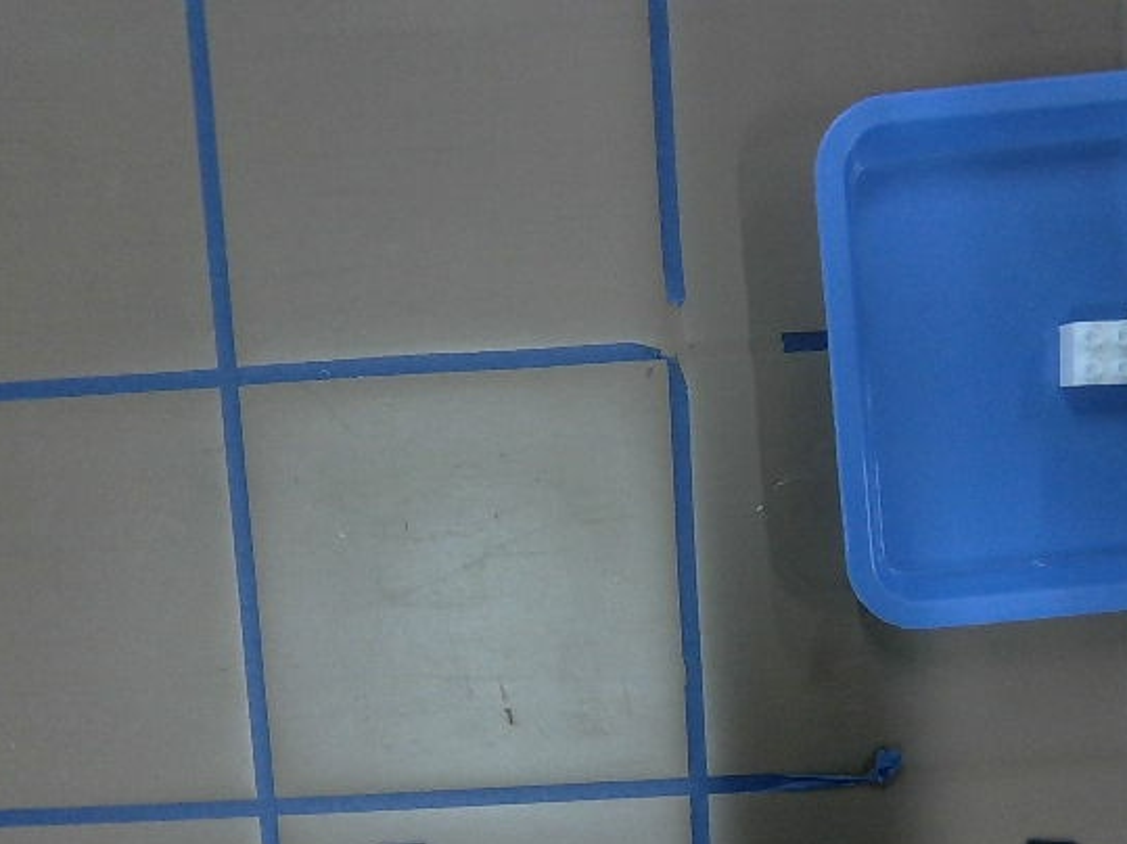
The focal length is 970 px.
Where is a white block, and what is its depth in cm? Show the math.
Pixel: (1098, 349)
Endpoints: (1098, 323), (1100, 384)
Apparent size = √((1100 - 1098)² + (384 - 323)²) = 61 px
Physical size ≈ 3.1 cm
Distance = focal length × physical size / apparent size = 970 × 3.1 / 61 = 49.3 cm
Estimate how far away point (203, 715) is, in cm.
54.0
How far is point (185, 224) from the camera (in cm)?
51.8
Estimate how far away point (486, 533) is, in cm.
52.9
